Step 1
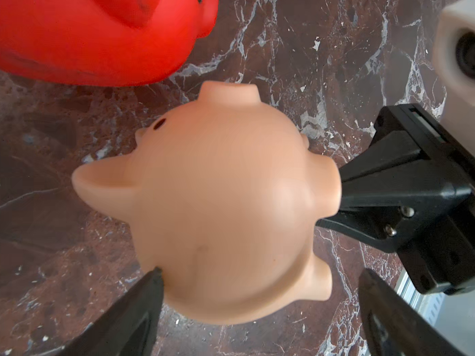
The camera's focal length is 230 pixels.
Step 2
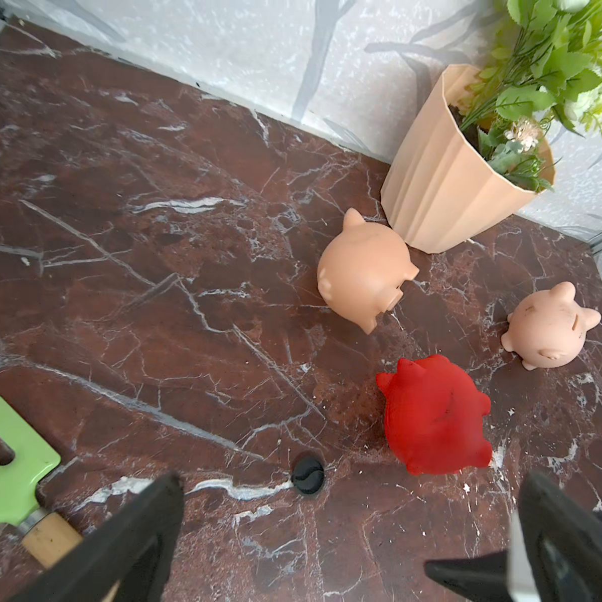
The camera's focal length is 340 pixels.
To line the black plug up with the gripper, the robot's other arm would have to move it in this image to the right.
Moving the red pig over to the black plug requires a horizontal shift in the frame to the left.
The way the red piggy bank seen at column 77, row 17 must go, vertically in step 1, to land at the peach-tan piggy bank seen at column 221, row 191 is down.
